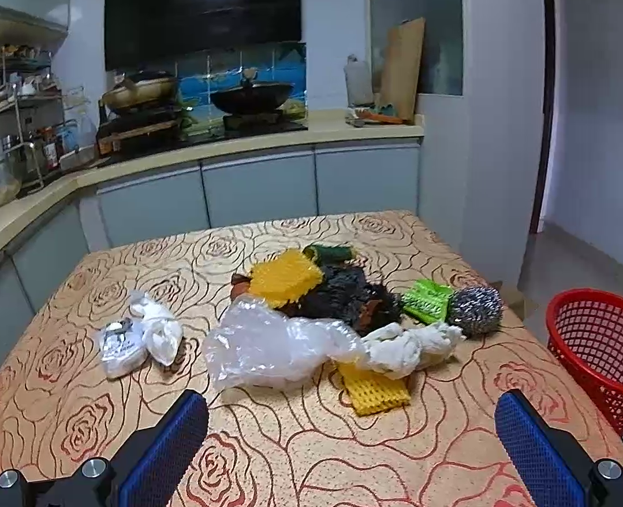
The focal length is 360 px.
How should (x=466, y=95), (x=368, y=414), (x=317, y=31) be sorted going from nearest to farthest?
(x=368, y=414) < (x=466, y=95) < (x=317, y=31)

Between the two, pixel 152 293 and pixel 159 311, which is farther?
pixel 152 293

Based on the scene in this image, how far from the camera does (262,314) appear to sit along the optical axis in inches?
10.33

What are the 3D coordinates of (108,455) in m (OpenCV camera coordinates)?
(-0.173, 0.157, 0.223)

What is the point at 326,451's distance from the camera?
228 mm

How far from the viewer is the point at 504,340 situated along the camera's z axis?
31.4cm

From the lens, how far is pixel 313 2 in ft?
4.457

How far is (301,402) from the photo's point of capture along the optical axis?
0.274 metres

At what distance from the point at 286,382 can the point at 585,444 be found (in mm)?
252

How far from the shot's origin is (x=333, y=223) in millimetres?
627

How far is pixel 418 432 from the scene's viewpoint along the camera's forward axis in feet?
0.762

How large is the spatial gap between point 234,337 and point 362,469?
5.43 inches

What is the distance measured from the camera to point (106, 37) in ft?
3.662

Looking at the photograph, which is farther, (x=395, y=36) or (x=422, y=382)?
(x=395, y=36)

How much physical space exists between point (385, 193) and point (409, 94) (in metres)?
0.371

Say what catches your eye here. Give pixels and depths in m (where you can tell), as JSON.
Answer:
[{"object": "white wad", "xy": [407, 347], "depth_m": 0.254}, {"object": "table", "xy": [291, 489], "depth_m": 0.200}, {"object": "clear plastic bag", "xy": [268, 345]}]

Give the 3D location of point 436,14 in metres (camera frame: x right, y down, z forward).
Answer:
(0.375, -0.803, 0.927)

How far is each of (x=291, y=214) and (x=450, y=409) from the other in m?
0.990
